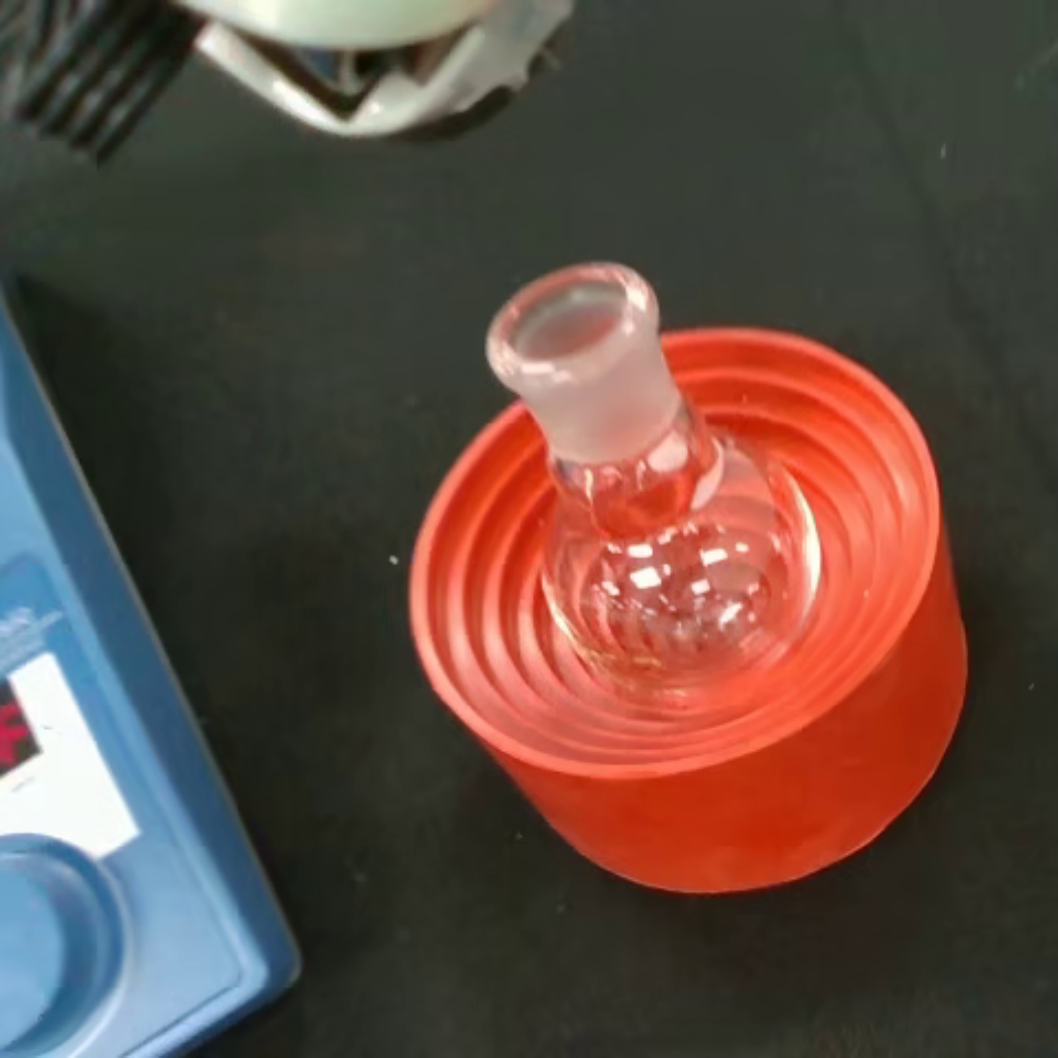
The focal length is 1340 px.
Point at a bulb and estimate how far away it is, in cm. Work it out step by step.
Position in the image: (684, 560)
Edge pixels: (589, 264), (716, 677)
Size in pixels = √((716 − 589)² + (677 − 264)²) = 432 px
Real size ≈ 7.4 cm
Distance = focal length × real size / size in pixels = 1340 × 7.4 / 432 = 23.0 cm
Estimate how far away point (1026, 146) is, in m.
0.329
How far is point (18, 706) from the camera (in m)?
0.247
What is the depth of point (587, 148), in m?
0.368
